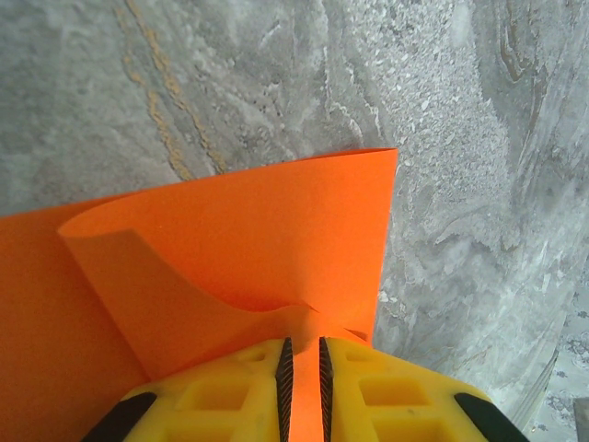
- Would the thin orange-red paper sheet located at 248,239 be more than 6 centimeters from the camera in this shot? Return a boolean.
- true
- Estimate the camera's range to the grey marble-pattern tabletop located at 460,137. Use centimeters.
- I'd estimate 12.9 centimeters.
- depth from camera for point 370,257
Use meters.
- About 0.108 meters from the camera.
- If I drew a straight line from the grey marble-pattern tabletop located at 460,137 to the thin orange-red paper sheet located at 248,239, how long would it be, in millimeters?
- 93 millimeters or so.
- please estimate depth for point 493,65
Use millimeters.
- Point 493,65 sits about 131 millimeters away.
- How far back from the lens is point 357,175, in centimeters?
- I'd say 9.2 centimeters.
